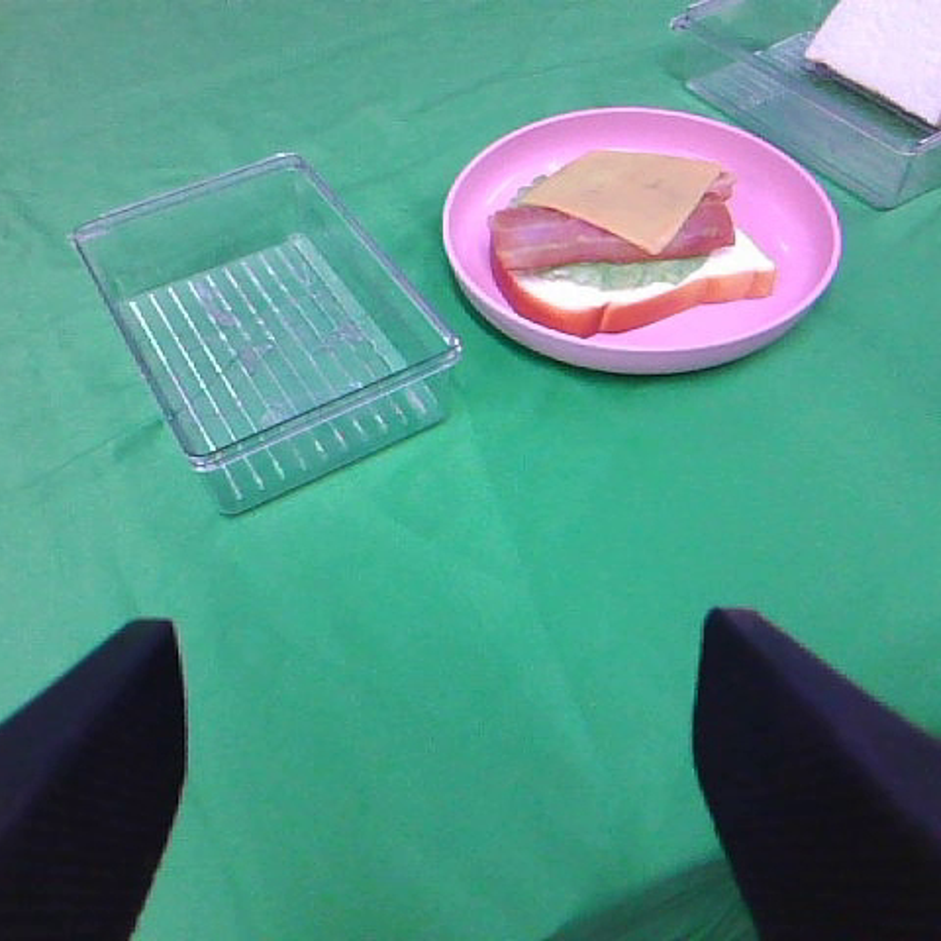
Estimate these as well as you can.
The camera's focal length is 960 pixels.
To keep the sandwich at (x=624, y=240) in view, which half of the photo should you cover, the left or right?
left

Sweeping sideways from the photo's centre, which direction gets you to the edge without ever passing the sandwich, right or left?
left

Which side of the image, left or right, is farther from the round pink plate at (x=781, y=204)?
left

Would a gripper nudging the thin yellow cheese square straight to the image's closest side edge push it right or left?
right

